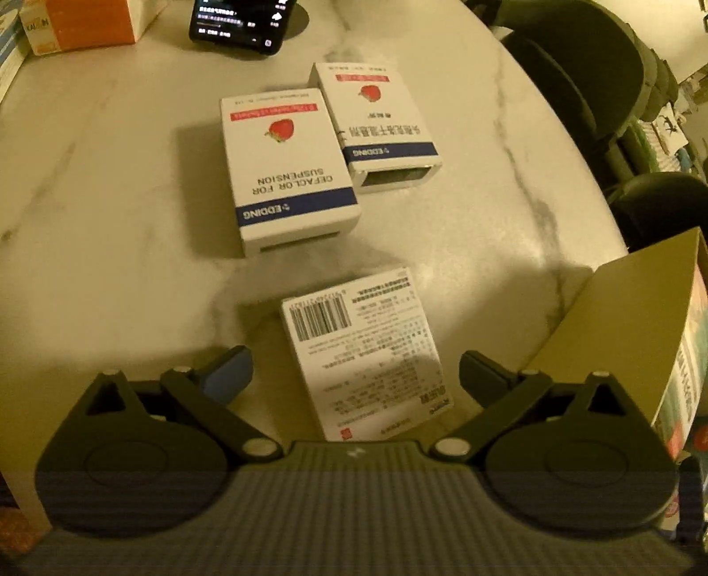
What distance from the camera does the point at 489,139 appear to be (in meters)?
0.238

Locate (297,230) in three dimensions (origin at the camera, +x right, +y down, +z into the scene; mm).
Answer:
(-26, -20, 146)

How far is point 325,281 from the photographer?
0.172 m

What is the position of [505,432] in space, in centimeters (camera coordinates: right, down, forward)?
(3.6, 3.8, 6.6)

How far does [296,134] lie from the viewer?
154mm

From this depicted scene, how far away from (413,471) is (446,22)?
396mm

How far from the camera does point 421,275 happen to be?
18.9 centimetres

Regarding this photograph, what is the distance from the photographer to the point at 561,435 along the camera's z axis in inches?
2.20

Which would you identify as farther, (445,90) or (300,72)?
(445,90)

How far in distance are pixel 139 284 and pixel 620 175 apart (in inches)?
39.76

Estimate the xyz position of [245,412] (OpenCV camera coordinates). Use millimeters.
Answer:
(-54, 67, 145)

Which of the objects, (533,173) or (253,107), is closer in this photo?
(253,107)

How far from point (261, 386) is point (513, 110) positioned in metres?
0.310

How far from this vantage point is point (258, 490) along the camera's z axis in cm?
4.7

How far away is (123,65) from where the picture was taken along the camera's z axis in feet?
0.536

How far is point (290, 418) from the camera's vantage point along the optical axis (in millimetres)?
150

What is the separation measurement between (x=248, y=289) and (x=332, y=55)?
0.620 ft

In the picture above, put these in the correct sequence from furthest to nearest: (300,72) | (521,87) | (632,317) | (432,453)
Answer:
(521,87), (300,72), (632,317), (432,453)

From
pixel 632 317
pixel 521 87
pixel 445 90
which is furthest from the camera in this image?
pixel 521 87

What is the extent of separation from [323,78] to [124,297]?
164 mm

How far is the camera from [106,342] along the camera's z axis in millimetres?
131

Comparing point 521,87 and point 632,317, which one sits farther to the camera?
point 521,87

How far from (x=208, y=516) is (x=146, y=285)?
139 mm
